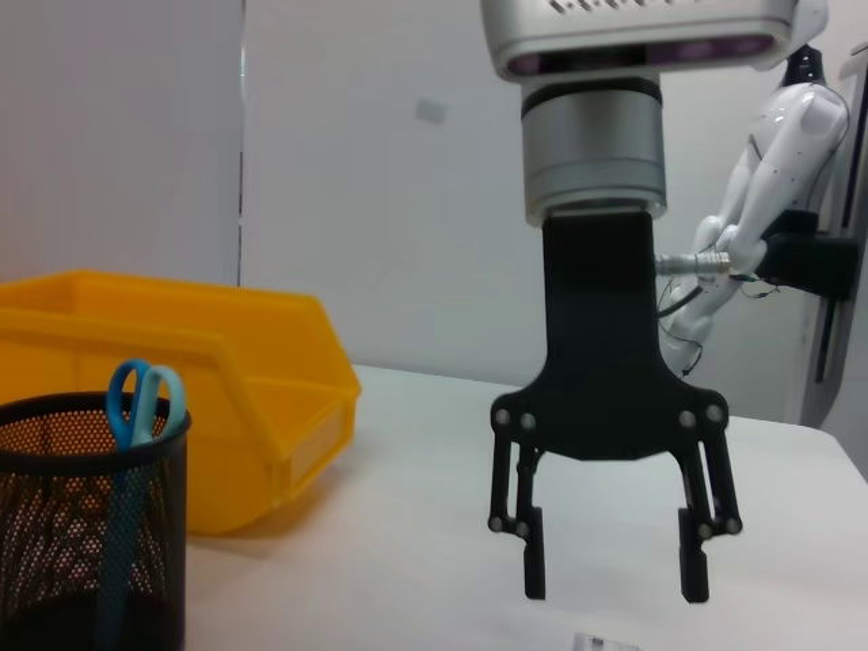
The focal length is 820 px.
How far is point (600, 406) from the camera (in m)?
0.305
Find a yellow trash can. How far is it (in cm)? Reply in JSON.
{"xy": [261, 360], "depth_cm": 56.2}
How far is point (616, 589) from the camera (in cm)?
44.4
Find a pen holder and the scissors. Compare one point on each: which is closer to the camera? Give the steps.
Pen holder: at (68, 484), depth ≈ 30.2 cm
Scissors: at (130, 433), depth ≈ 35.2 cm
Compare the depths: 30.2 < 35.2
Closer to the camera: pen holder
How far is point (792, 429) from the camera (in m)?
0.745
